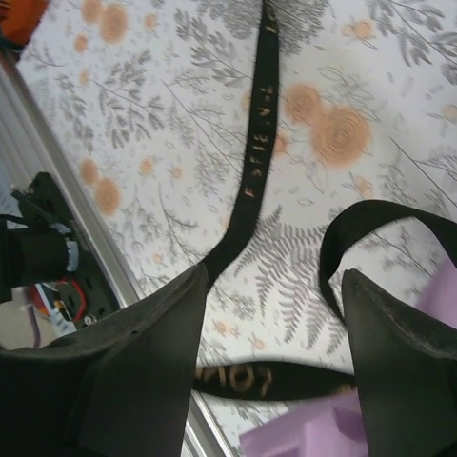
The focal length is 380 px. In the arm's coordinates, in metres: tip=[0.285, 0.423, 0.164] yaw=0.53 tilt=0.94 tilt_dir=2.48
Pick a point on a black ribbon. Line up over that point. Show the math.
Black ribbon: at (260, 143)
Where the gripper would land: (367, 249)
Error right in the image ≈ -0.090 m
Error up in the image ≈ 0.088 m
Image right, in the arm's axes = (cos(yaw), sin(yaw)) = (cos(0.53), sin(0.53)) = (0.863, 0.506)
Image up, in the arm's axes = (-sin(yaw), cos(yaw)) = (-0.506, 0.863)
Move = error right × image right + error up × image up = -0.090 × (0.863, 0.506) + 0.088 × (-0.506, 0.863) = (-0.122, 0.030) m
Goal = tip + move = (0.285, 0.423) + (-0.122, 0.030) = (0.163, 0.453) m
Length of the move = √((-0.122)² + 0.030²) = 0.126 m
Lined up already (within 0.02 m)? 0.126 ≥ 0.02, so no
